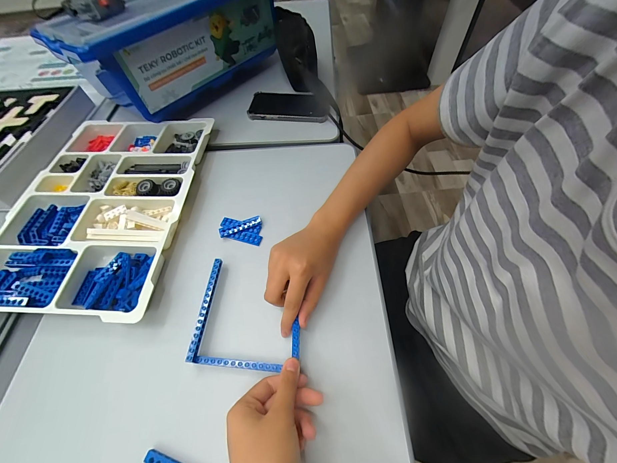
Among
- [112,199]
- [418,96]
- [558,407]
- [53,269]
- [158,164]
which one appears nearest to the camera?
[558,407]

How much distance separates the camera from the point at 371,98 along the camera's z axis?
1476 millimetres

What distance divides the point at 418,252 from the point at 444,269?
11.9cm

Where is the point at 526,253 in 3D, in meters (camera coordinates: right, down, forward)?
(0.201, 0.021, 0.240)

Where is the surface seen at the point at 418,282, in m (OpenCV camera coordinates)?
(0.187, 0.086, 0.438)

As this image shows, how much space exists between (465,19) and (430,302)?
2005 millimetres

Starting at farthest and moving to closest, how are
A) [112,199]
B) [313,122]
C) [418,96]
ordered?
[418,96], [313,122], [112,199]

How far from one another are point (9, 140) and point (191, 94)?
12.93 inches

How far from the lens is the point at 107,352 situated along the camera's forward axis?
0.324 meters

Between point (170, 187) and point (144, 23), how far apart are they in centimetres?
24.1

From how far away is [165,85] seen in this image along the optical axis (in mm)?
462

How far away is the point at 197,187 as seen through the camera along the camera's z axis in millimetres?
450

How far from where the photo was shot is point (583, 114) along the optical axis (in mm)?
191

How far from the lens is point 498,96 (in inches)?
9.56

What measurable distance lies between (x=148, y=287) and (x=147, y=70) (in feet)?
1.179

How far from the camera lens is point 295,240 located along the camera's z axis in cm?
32.5

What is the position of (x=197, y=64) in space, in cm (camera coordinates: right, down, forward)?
(-20.7, -31.3, 48.7)

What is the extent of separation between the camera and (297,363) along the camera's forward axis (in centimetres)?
27.8

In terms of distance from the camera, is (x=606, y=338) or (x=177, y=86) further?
(x=177, y=86)

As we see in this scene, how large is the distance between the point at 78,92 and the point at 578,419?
0.901 m

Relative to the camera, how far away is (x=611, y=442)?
0.189 m

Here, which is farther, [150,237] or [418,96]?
[418,96]

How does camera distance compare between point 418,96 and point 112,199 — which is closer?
point 112,199
